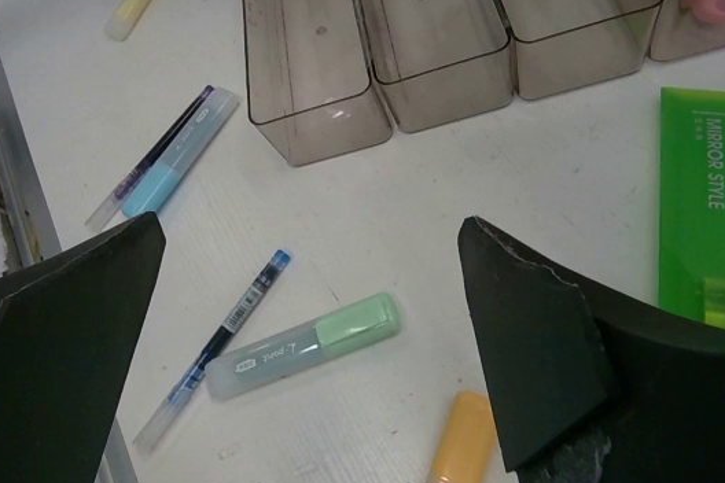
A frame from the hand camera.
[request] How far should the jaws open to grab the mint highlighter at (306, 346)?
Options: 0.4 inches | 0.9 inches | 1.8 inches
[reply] 0.9 inches
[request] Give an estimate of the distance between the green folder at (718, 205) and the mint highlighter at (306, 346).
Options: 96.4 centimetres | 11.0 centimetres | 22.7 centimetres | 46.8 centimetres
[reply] 22.7 centimetres
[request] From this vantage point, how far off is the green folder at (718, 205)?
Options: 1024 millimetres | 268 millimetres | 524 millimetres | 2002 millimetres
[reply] 268 millimetres
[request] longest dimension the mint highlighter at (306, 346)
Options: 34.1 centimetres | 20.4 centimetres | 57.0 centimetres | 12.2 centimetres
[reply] 12.2 centimetres
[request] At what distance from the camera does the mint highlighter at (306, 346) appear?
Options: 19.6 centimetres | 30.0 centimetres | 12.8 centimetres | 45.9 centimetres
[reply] 30.0 centimetres
